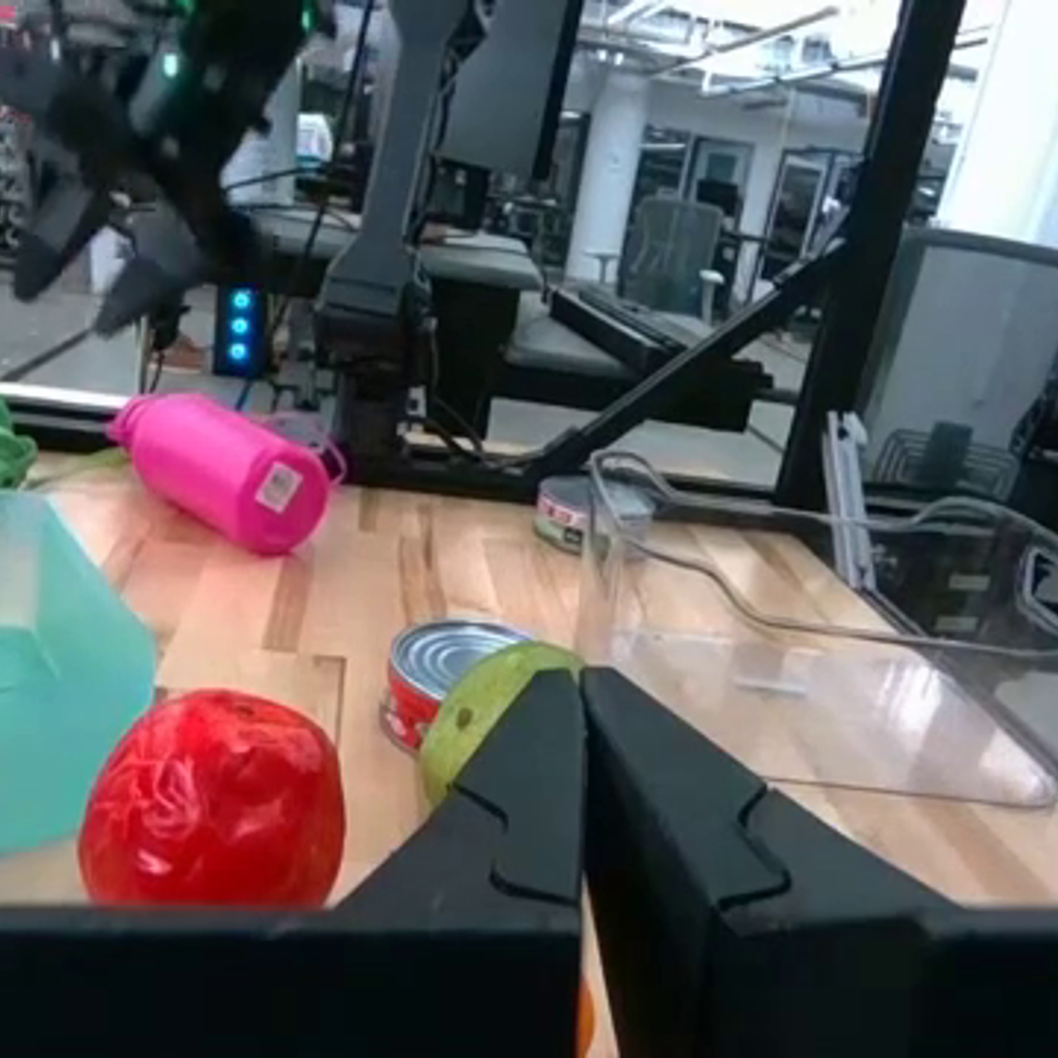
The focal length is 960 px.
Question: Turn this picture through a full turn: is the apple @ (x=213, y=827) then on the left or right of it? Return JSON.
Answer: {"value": "left"}

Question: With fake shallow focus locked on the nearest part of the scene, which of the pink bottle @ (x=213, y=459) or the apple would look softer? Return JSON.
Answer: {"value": "the pink bottle"}

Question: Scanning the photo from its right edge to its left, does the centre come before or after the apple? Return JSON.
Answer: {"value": "before"}

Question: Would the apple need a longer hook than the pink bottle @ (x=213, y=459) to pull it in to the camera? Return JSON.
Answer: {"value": "no"}

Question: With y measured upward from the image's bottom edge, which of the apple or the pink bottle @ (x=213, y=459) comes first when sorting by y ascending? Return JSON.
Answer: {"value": "the apple"}

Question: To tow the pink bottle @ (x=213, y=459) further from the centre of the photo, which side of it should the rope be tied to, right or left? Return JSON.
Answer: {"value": "left"}

